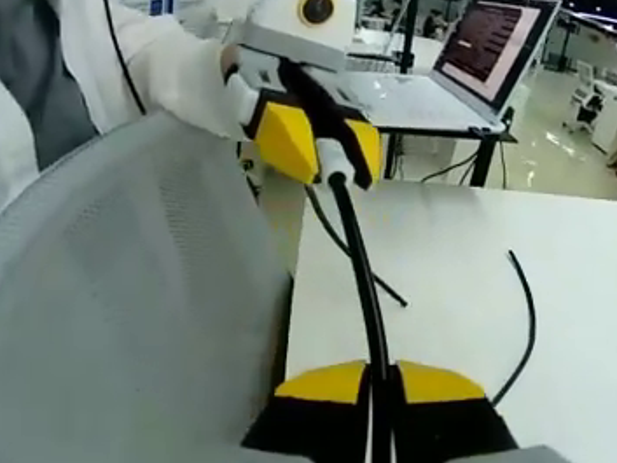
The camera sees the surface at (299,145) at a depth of 17.8 cm.
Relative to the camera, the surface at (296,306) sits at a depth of 41.4 cm.
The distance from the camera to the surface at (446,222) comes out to 55.9 cm.
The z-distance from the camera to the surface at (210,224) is 33.6 cm.
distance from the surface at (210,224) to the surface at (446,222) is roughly 38.3 cm
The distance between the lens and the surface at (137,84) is 29.4 cm.
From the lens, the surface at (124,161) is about 25.0 cm away.
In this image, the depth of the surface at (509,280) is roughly 44.6 cm.
